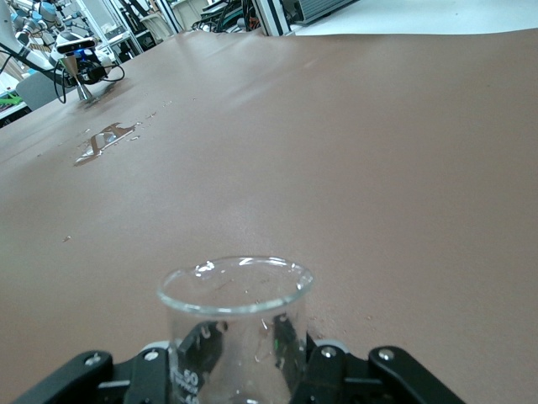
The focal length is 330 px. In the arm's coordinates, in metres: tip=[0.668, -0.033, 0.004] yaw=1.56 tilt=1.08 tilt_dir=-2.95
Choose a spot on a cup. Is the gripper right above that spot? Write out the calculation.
Cup: at (224, 332)
Where the gripper would land: (249, 321)
Gap right in the image ≈ 0.009 m, ignoring height (the point only appears left of the landing spot because of the viewpoint)
Gap up in the image ≈ -0.031 m
Image right, in the arm's axes = (cos(yaw), sin(yaw)) = (cos(1.56), sin(1.56)) = (0.011, 1.000)
Image up, in the arm's axes = (-sin(yaw), cos(yaw)) = (-1.000, 0.011)
Move = gap right * image right + gap up * image up = 0.009 * (0.011, 1.000) + (-0.031) * (-1.000, 0.011) = (0.031, 0.009) m
New position = tip + move = (0.668, -0.033) + (0.031, 0.009) = (0.699, -0.024) m
Distance to move = sqrt(0.031^2 + 0.009^2) = 0.032 m
Lined up (within 0.02 m)? 0.032 >= 0.02, so no
